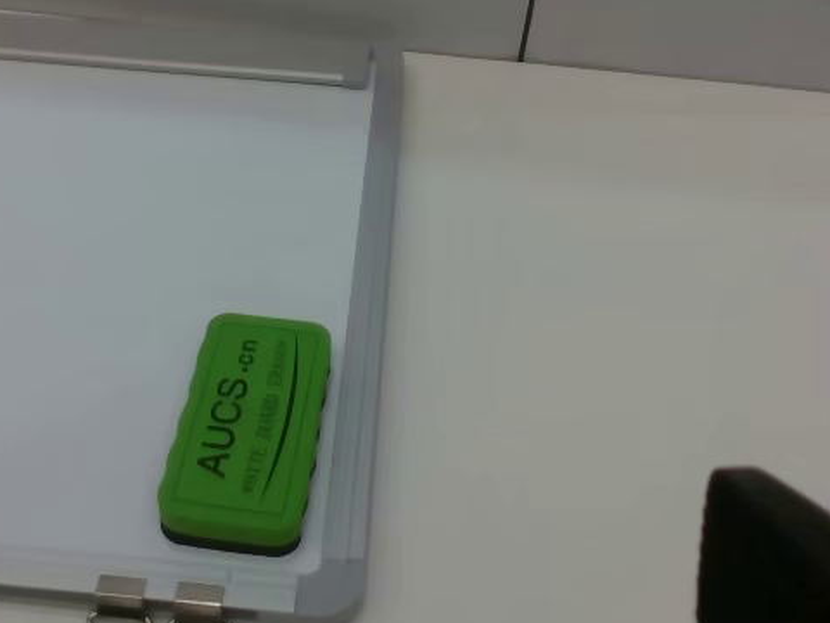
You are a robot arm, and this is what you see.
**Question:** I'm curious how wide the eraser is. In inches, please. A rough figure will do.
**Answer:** 2 inches

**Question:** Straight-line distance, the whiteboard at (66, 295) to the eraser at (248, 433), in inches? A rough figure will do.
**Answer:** 5 inches

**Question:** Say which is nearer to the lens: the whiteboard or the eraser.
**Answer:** The eraser

